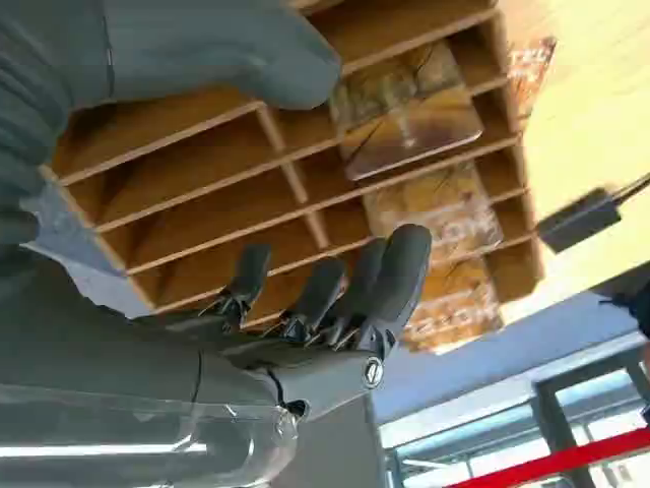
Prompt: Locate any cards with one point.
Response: (403, 113)

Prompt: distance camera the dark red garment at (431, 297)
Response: not in frame

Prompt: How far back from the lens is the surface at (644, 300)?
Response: ~0.709 metres

